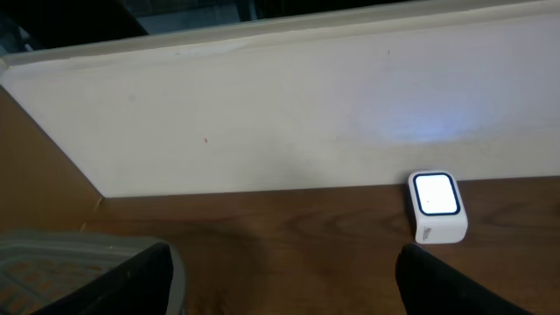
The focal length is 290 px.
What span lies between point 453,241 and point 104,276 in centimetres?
61.2

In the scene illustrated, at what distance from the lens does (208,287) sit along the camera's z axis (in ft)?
1.793

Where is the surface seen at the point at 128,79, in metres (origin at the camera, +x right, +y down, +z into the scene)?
(-0.280, -0.143, 0.514)

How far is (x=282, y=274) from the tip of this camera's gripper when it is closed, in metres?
0.490

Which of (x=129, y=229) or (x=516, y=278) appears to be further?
(x=129, y=229)

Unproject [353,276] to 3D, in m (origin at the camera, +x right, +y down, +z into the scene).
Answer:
(0.131, 0.219, 0.525)

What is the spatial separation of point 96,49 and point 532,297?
2.795 ft

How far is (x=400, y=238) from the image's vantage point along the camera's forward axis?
566 millimetres

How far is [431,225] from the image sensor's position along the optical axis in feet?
1.694

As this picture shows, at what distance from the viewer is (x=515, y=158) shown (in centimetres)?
59.4

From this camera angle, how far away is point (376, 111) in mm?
535

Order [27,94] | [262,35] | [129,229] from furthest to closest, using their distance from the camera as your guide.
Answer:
[129,229] → [27,94] → [262,35]

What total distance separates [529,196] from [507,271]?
0.199 metres

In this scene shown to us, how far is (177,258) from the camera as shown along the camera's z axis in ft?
0.933

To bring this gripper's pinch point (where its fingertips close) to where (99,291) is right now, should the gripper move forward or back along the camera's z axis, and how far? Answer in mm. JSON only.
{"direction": "back", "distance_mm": 32}

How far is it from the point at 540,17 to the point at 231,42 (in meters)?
0.462

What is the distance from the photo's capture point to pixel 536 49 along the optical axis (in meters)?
0.439

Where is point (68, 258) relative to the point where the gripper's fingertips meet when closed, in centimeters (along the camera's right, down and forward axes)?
(-25.0, 8.5, 23.5)

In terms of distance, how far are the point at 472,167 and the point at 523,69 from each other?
230 millimetres

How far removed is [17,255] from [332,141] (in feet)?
1.686

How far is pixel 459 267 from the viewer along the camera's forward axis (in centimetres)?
50.9

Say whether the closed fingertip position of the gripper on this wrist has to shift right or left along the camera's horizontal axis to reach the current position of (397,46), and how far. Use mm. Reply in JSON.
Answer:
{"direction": "right", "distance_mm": 185}

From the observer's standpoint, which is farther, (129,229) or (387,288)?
(129,229)

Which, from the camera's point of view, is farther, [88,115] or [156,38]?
[88,115]

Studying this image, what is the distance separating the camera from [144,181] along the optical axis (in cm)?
70.8

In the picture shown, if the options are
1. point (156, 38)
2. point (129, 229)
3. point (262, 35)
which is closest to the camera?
point (262, 35)

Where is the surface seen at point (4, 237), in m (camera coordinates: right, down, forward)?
(-0.330, 0.095, 0.335)
